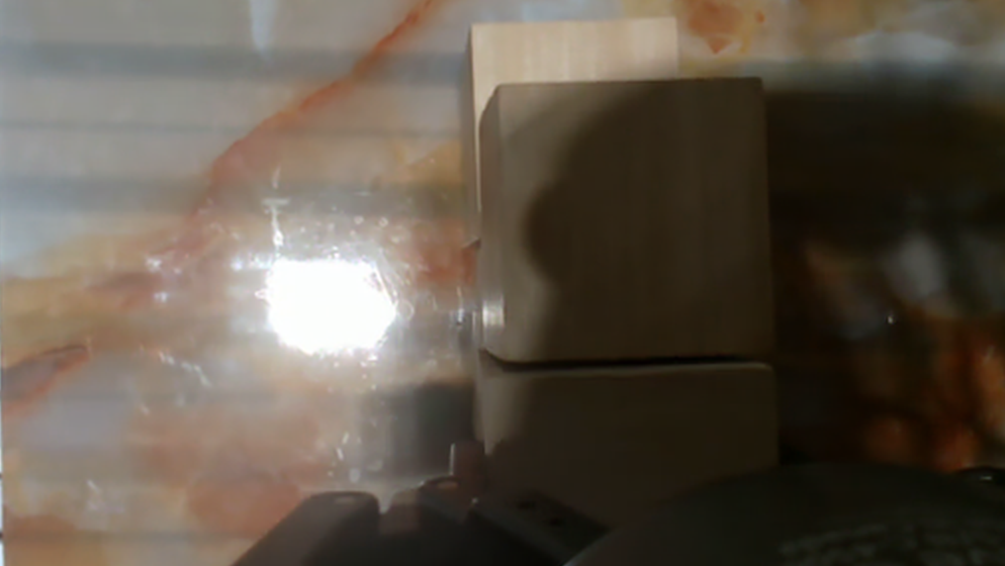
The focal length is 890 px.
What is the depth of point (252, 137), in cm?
30.4
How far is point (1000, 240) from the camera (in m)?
0.315
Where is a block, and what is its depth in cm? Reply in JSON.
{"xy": [622, 274], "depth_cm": 19.2}
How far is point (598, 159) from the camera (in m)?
0.193
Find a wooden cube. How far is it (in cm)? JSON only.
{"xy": [568, 50], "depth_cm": 25.2}
